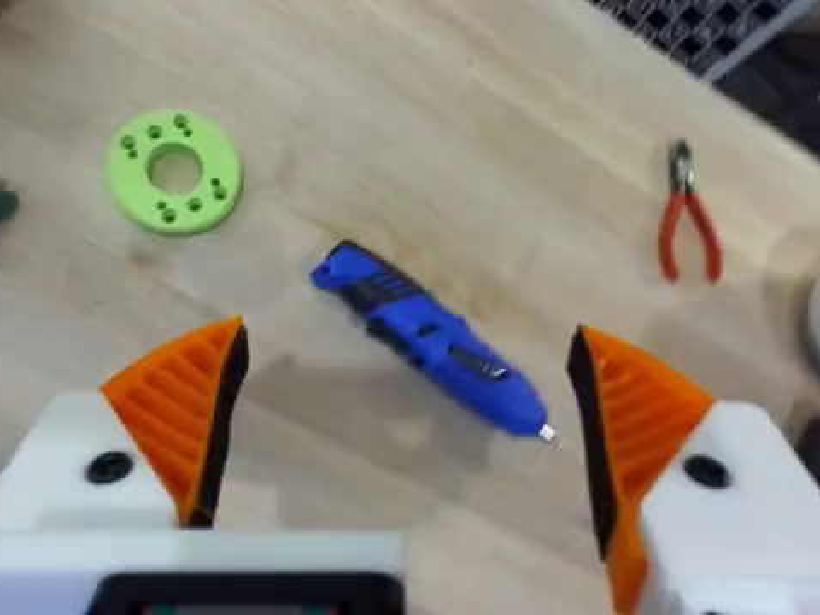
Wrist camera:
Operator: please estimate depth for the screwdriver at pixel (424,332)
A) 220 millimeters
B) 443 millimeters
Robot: B) 443 millimeters
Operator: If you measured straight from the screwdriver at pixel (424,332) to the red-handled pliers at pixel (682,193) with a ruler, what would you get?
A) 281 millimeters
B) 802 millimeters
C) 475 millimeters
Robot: A) 281 millimeters
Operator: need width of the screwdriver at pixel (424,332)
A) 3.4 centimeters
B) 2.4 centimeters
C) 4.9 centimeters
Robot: C) 4.9 centimeters
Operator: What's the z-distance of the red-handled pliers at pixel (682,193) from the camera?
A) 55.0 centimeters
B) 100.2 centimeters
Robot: A) 55.0 centimeters
